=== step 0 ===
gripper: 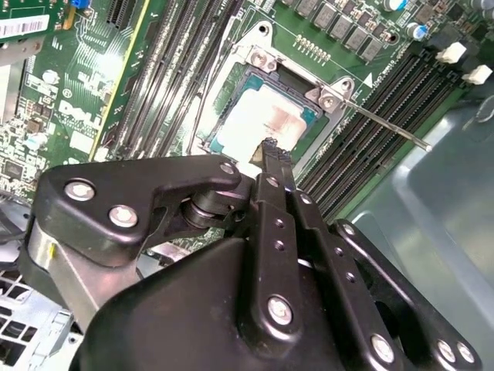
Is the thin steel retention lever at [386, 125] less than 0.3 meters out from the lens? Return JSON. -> {"estimate": true}
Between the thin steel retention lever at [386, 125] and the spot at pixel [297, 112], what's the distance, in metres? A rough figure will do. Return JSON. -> {"estimate_m": 0.06}
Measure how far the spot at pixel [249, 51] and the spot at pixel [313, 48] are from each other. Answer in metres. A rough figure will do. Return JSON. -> {"estimate_m": 0.03}
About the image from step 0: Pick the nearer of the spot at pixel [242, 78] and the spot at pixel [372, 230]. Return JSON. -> {"estimate": "spot at pixel [242, 78]"}
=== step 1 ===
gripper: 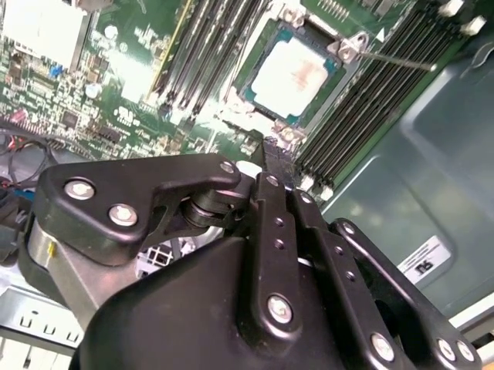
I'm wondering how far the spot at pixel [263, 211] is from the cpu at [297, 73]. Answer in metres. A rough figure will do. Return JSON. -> {"estimate_m": 0.15}
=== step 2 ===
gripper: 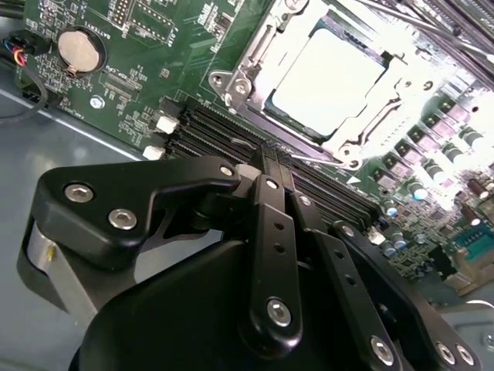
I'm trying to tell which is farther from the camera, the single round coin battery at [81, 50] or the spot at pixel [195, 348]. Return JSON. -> {"estimate": "single round coin battery at [81, 50]"}
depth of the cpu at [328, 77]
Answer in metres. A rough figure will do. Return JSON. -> {"estimate_m": 0.15}
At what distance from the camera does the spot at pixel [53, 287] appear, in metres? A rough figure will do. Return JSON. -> {"estimate_m": 0.08}
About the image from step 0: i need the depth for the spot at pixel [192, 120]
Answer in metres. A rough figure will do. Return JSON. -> {"estimate_m": 0.19}
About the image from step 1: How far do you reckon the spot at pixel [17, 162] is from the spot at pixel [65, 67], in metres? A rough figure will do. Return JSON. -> {"estimate_m": 0.11}
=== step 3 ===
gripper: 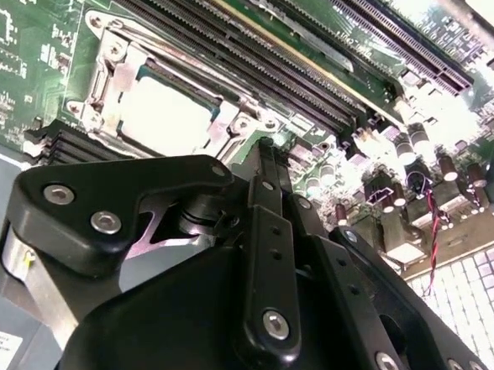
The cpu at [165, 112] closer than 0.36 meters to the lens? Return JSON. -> {"estimate": true}
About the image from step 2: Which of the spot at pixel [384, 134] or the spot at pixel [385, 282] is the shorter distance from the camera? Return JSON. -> {"estimate": "spot at pixel [385, 282]"}
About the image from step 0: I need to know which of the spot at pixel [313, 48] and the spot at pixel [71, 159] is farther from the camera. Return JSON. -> {"estimate": "spot at pixel [71, 159]"}
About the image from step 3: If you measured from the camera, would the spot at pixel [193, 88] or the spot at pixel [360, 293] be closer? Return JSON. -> {"estimate": "spot at pixel [360, 293]"}
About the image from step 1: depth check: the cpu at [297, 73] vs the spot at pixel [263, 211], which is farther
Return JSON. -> {"estimate": "cpu at [297, 73]"}
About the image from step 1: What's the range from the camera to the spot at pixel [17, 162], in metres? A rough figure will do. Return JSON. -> {"estimate_m": 0.26}
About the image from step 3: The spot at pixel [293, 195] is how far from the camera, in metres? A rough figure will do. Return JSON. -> {"estimate_m": 0.13}
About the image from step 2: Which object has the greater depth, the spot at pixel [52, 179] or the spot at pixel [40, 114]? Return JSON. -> {"estimate": "spot at pixel [40, 114]"}
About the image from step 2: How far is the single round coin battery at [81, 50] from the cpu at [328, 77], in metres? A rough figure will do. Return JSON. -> {"estimate_m": 0.12}
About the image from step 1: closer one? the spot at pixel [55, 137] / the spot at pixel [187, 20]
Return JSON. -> {"estimate": "spot at pixel [187, 20]"}
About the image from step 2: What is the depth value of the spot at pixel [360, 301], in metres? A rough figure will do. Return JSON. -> {"estimate_m": 0.08}
